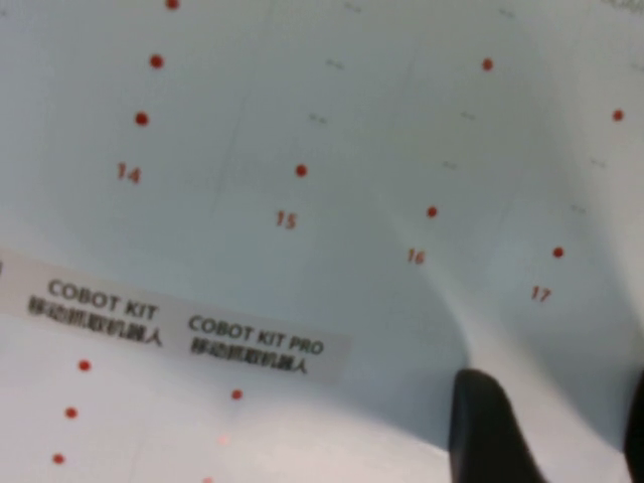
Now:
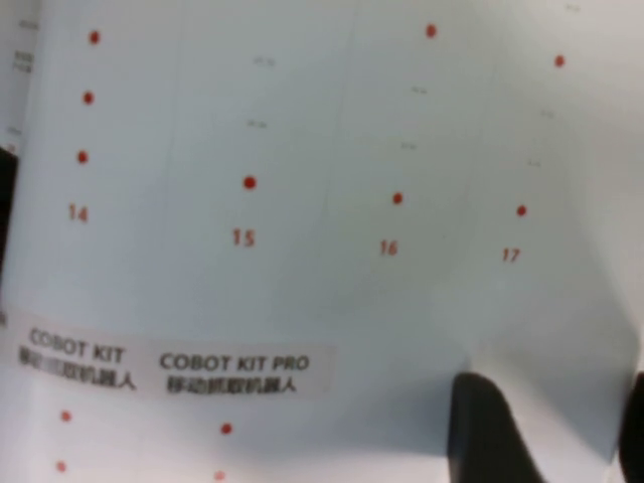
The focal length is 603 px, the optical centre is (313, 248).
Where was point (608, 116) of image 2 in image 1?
out of view
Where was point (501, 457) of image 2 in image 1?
on the gripper
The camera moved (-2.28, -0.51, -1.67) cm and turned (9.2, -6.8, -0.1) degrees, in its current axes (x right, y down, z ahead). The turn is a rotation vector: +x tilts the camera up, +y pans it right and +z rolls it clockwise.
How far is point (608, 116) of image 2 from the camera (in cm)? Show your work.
Same point in image 1: out of view, so can't triangulate
Estimated depth ≈ 11.1 cm
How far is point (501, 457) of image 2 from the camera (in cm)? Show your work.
Same point in image 1: it moves with the camera, so can't triangulate
Estimated depth ≈ 8.3 cm
